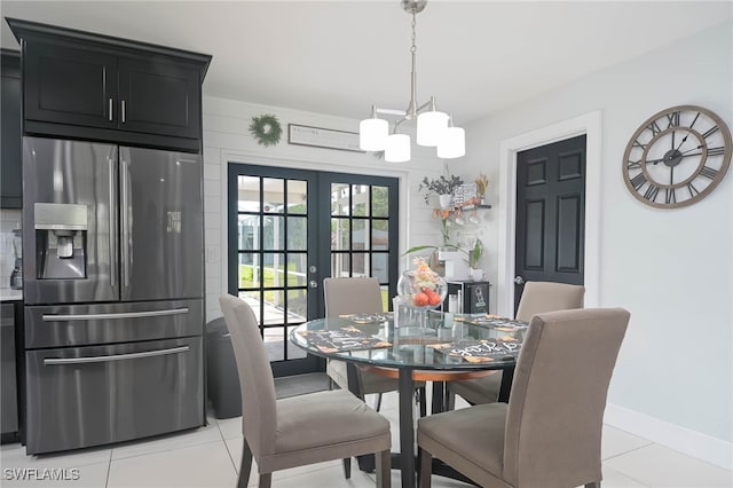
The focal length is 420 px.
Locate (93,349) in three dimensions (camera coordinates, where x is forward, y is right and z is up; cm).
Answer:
(252, -163, -63)

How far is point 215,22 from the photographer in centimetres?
244

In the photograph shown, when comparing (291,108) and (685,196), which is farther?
(291,108)

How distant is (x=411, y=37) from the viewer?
8.43 ft

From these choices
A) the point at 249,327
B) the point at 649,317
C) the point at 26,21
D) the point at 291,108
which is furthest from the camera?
the point at 291,108

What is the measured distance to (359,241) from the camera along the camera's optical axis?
4367 mm

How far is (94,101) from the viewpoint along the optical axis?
8.40 feet

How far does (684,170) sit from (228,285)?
346 cm

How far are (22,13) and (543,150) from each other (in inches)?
146

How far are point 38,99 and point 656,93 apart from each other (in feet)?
12.5

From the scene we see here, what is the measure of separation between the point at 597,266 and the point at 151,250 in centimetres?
309

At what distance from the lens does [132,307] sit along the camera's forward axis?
262 cm

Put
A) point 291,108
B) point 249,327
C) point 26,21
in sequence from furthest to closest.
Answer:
point 291,108 → point 26,21 → point 249,327

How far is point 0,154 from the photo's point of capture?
9.07 feet

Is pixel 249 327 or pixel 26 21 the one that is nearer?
pixel 249 327

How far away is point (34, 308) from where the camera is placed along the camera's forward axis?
7.93 feet

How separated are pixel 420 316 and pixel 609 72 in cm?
229

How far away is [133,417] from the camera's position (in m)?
2.61

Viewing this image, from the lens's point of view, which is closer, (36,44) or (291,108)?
(36,44)

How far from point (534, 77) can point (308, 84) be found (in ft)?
5.69

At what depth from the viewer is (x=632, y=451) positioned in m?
2.59

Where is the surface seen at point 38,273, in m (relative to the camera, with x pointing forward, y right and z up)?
(2.44, -1.89, -0.17)

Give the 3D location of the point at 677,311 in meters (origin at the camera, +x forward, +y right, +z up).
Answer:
(2.64, 1.95, -0.42)
